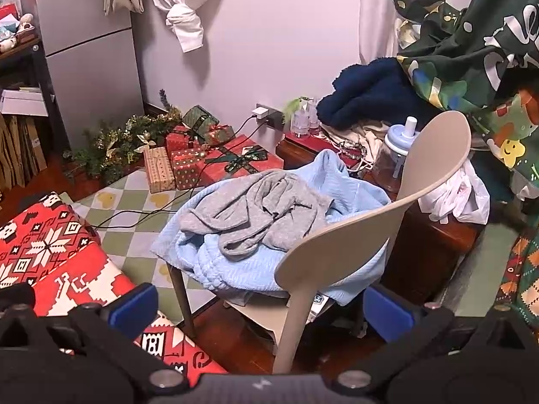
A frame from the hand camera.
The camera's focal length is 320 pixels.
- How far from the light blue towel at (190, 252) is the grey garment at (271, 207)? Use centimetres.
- 15.2 centimetres
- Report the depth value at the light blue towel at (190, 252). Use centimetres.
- 51.2 centimetres
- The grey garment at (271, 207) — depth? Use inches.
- 19.8 inches
